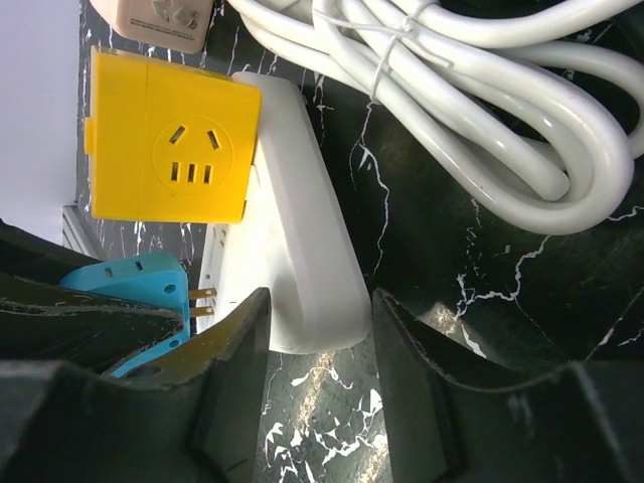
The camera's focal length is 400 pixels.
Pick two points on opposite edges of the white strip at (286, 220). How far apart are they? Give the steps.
Real size ~ 11.9 cm
Opposite edges: (286, 79), (286, 353)
Apparent size = 353 - 79 = 274 px
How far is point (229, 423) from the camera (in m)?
0.08
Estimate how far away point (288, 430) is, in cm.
23.7
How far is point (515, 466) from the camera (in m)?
0.04
